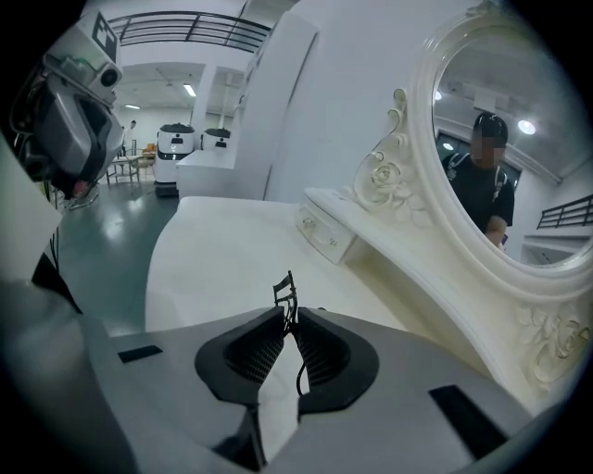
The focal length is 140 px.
Prompt: Compare the depth of the surface at x=284, y=187 and the surface at x=365, y=271. Which is farther?
a: the surface at x=284, y=187
b: the surface at x=365, y=271
Response: a

Prompt: Which is the closer of the two, the surface at x=204, y=164 or the surface at x=205, y=143?
a: the surface at x=204, y=164
b: the surface at x=205, y=143
Response: a

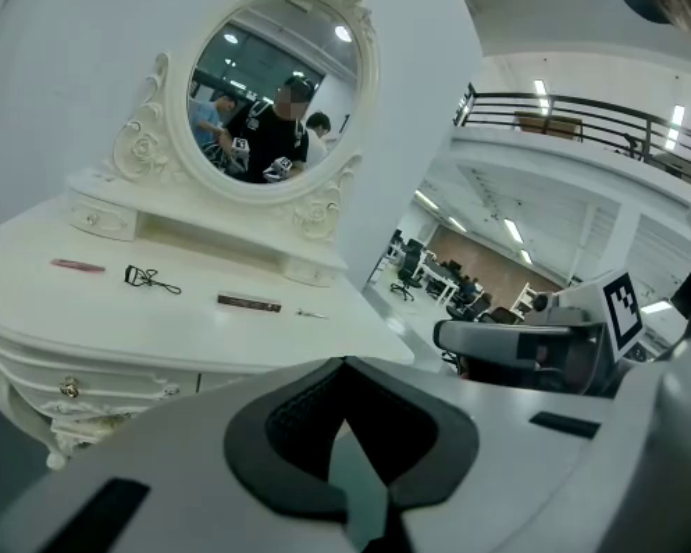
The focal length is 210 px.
Prompt: Compare the depth of the surface at x=296, y=197 and the surface at x=364, y=260. Which is farther?
a: the surface at x=296, y=197
b: the surface at x=364, y=260
Response: b

Prompt: Which is the closer of the two, the surface at x=302, y=292 or the surface at x=487, y=147?
a: the surface at x=487, y=147
b: the surface at x=302, y=292
Response: b

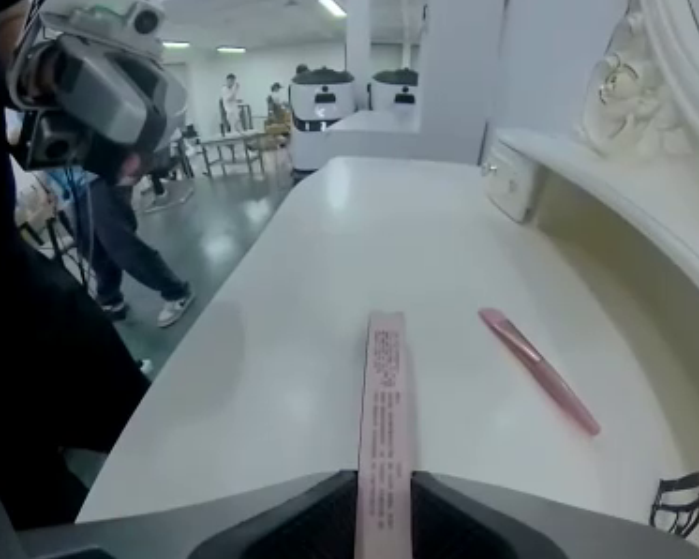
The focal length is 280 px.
Prompt: Compare the depth of the surface at x=291, y=149 and the surface at x=651, y=406. Which is farther?
a: the surface at x=651, y=406
b: the surface at x=291, y=149
Response: b

Prompt: Which is the closer of the two, the surface at x=598, y=419 or the surface at x=594, y=317?
a: the surface at x=594, y=317
b: the surface at x=598, y=419
Response: b

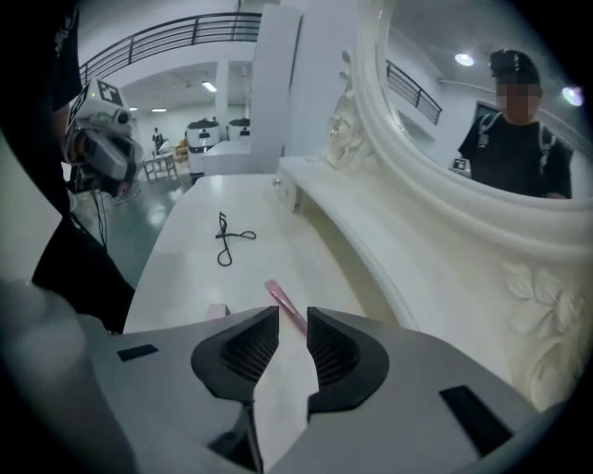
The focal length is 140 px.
Prompt: Compare the depth of the surface at x=295, y=318 and the surface at x=346, y=268. Which is farther?
a: the surface at x=346, y=268
b: the surface at x=295, y=318
Response: a

Prompt: Which is the closer of the two, the surface at x=220, y=161 or the surface at x=362, y=198?
a: the surface at x=362, y=198
b: the surface at x=220, y=161
Response: a

